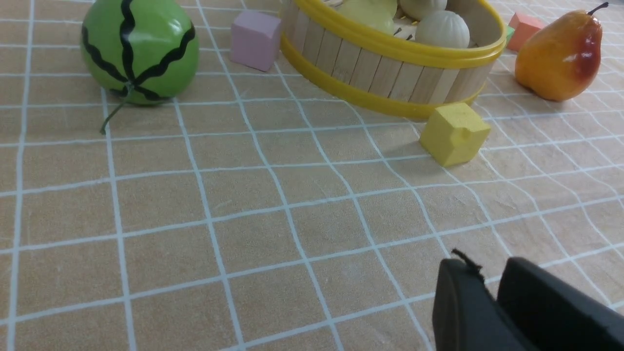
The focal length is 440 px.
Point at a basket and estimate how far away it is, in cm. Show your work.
Position in the image: (399, 77)
Opposite edges: (287, 59), (495, 59)
Apparent size = 495 − 287 = 208 px
Real size ≈ 17.9 cm
Depth = focal length × real size / apparent size = 440 × 17.9 / 208 = 37.9 cm
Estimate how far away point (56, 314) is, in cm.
19.8
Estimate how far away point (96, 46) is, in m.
0.264
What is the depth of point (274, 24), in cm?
36.6
